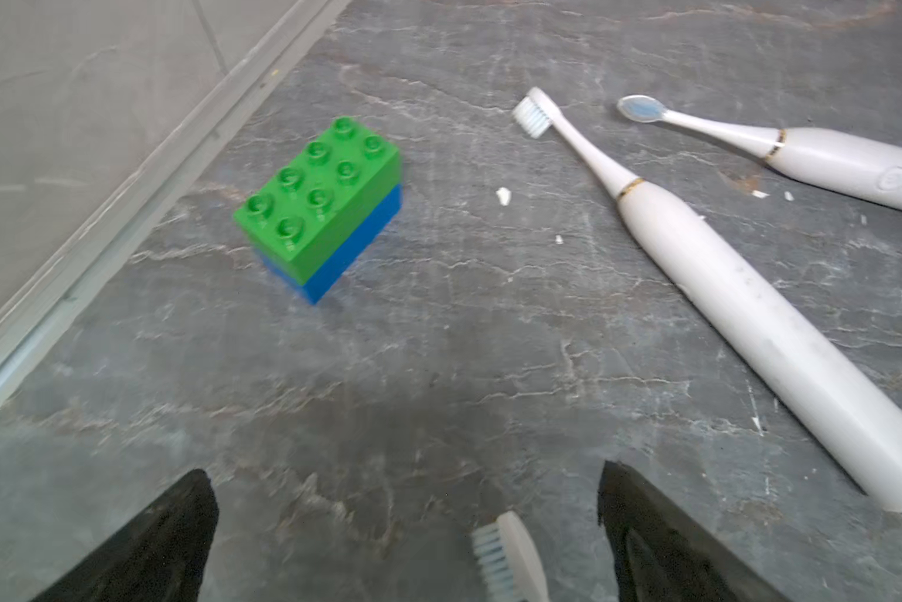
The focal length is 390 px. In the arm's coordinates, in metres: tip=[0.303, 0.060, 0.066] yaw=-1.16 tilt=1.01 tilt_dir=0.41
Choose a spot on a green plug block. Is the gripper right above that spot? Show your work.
Green plug block: at (302, 215)
Spot straight below the gripper: (408, 508)
Error right in the image ≈ -0.041 m
Error up in the image ≈ 0.091 m
Image right, in the arm's axes = (cos(yaw), sin(yaw)) = (cos(-1.16), sin(-1.16)) = (0.399, -0.917)
Image up, in the arm's axes = (-sin(yaw), cos(yaw)) = (0.917, 0.399)
Move = error right × image right + error up × image up = -0.041 × (0.399, -0.917) + 0.091 × (0.917, 0.399) = (0.067, 0.074) m
Goal = tip + move = (0.303, 0.060) + (0.067, 0.074) = (0.370, 0.134) m
Distance to move = √(0.067² + 0.074²) = 0.100 m
Lined up (within 0.02 m)? 0.100 ≥ 0.02, so no
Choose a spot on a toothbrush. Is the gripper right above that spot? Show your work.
Toothbrush: at (868, 168)
Spot straight below the gripper: (408, 508)
Error right in the image ≈ 0.217 m
Error up in the image ≈ 0.129 m
Image right, in the arm's axes = (cos(yaw), sin(yaw)) = (cos(-1.16), sin(-1.16)) = (0.399, -0.917)
Image up, in the arm's axes = (-sin(yaw), cos(yaw)) = (0.917, 0.399)
Move = error right × image right + error up × image up = 0.217 × (0.399, -0.917) + 0.129 × (0.917, 0.399) = (0.205, -0.148) m
Goal = tip + move = (0.303, 0.060) + (0.205, -0.148) = (0.508, -0.088) m
Distance to move = √(0.205² + (-0.148)²) = 0.253 m
Lined up (within 0.02 m)? 0.253 ≥ 0.02, so no
